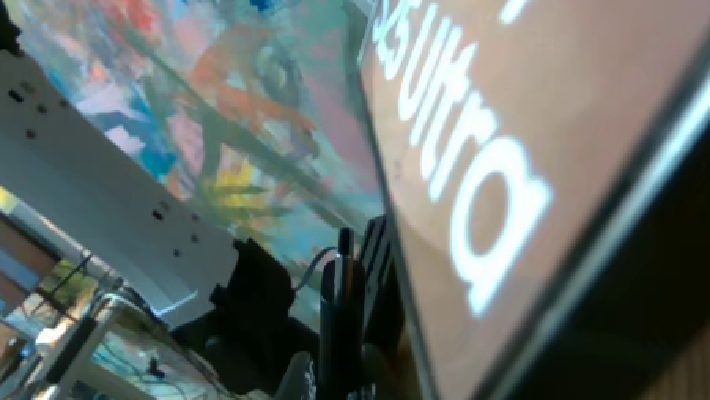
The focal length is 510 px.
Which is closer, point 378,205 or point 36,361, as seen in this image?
point 378,205

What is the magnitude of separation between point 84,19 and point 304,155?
525 millimetres

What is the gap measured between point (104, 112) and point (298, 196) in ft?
1.683

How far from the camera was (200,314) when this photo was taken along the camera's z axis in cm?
34.1

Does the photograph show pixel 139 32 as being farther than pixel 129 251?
Yes

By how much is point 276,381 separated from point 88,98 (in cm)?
106.5

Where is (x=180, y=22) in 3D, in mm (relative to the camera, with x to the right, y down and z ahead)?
(-327, -331, 936)

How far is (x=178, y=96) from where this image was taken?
1.087 m

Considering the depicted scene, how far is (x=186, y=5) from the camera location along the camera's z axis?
90.4cm

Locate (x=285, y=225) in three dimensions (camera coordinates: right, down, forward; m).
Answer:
(-0.182, 0.068, 1.330)

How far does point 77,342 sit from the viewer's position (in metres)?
1.388

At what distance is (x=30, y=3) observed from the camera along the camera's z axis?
39.77 inches

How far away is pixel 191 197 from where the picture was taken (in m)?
1.363

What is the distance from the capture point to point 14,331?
3259 mm

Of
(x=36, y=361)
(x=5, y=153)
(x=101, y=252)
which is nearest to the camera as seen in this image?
(x=5, y=153)

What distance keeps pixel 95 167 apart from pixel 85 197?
0.77 inches

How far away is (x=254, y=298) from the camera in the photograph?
1.194ft

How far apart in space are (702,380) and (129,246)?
32.3 cm

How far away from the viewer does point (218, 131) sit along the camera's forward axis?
1.133 m

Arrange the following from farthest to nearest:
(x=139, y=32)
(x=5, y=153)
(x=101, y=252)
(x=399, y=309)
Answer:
(x=139, y=32) > (x=399, y=309) > (x=101, y=252) > (x=5, y=153)

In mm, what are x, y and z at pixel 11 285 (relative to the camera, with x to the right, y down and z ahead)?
(-1343, 336, 1901)

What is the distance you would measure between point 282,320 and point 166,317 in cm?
8.5
